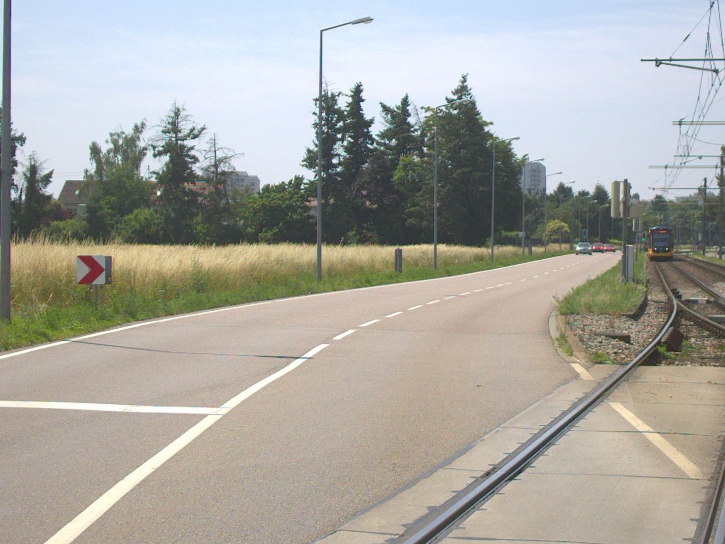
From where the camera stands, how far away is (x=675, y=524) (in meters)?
9.38

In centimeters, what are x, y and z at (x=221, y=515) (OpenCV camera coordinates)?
(-79, 135, 943)

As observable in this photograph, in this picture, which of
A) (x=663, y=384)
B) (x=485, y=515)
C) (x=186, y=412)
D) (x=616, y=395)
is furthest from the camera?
(x=663, y=384)

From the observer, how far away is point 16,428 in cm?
1323

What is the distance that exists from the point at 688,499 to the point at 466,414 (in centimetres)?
478

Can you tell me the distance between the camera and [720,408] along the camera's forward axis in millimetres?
15749

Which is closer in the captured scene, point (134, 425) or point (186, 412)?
point (134, 425)

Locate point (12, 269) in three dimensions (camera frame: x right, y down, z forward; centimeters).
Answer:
(-587, -5, 2832)

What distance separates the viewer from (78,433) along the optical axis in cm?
1309

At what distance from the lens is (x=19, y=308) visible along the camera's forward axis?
27.4 m

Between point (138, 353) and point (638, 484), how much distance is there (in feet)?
37.2

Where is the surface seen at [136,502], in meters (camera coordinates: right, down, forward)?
(-1.31, 1.32, 9.77)

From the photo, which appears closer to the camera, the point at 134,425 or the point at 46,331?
the point at 134,425

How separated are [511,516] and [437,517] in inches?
17.4

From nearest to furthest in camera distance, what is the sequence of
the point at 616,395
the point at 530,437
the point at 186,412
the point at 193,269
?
the point at 530,437, the point at 186,412, the point at 616,395, the point at 193,269

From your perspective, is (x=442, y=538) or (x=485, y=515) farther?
(x=485, y=515)

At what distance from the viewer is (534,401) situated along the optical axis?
16.3 m

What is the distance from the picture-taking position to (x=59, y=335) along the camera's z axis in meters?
23.9

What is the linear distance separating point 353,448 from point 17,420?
3058 millimetres

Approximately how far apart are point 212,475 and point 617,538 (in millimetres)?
3087

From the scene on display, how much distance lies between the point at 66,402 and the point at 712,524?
7359mm

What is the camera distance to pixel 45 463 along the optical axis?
11.5 metres

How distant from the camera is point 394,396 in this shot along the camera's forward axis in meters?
16.4
